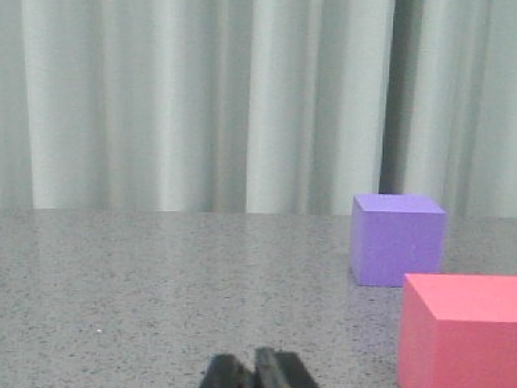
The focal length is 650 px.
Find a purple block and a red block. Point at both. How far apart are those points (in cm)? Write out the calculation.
Purple block: pixel (396, 228), depth ~ 47.9 cm
Red block: pixel (483, 341), depth ~ 28.4 cm
Offset in the image plane ~ 5.5 cm
Depth offset = 47.9 - 28.4 = 19.5 cm
Total distance = sqrt(offset in the image plane**2 + depth offset**2) = sqrt(5.5**2 + 19.5**2) = 20.3 cm
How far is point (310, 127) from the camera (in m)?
0.70
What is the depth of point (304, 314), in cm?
43.5
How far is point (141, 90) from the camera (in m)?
0.68
